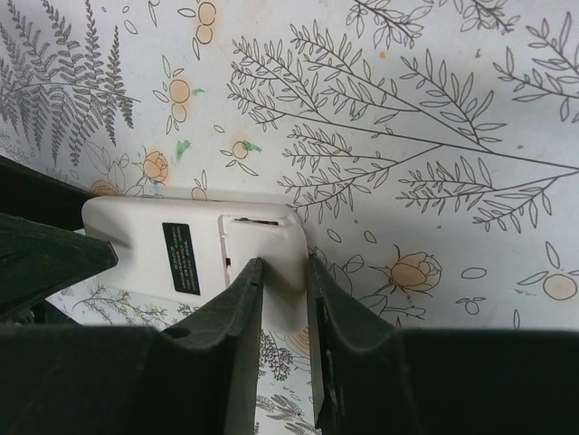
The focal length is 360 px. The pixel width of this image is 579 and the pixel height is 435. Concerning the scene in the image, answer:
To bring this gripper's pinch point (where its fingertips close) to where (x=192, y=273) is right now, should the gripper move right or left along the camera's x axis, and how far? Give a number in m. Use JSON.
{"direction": "left", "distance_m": 0.046}

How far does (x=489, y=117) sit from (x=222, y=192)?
0.380ft

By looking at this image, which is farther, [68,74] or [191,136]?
[68,74]

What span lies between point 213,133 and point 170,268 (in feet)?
0.229

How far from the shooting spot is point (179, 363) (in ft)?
0.144

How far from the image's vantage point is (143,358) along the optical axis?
3.4 centimetres

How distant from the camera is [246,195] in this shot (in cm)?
16.6

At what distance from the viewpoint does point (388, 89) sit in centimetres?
12.4

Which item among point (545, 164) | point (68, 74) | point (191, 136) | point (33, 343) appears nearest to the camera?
point (33, 343)

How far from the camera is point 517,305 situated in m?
0.123

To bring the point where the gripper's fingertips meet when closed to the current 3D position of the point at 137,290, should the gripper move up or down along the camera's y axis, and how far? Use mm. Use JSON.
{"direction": "down", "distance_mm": 19}

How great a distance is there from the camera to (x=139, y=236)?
0.181 meters

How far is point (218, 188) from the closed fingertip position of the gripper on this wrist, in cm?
5.4

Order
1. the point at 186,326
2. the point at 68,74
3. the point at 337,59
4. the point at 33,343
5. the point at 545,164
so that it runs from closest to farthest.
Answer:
1. the point at 33,343
2. the point at 186,326
3. the point at 545,164
4. the point at 337,59
5. the point at 68,74

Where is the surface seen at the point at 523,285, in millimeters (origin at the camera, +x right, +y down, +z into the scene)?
(80, 22, 121)

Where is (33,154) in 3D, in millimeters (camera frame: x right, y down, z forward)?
(-178, -46, 244)

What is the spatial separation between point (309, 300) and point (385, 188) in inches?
1.98

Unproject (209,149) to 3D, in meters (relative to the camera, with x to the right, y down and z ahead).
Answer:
(-0.038, -0.034, 0.169)

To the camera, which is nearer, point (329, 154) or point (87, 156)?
point (329, 154)

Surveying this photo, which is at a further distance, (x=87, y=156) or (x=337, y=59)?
(x=87, y=156)

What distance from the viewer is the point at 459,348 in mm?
33

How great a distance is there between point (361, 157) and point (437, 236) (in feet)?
0.134

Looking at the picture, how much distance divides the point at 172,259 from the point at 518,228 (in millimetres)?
147

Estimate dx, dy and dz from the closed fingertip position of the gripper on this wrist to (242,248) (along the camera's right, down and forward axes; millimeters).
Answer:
(-19, -7, 5)

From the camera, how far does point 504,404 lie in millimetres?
30

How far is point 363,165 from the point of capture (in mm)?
136

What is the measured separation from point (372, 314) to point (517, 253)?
6.5 centimetres
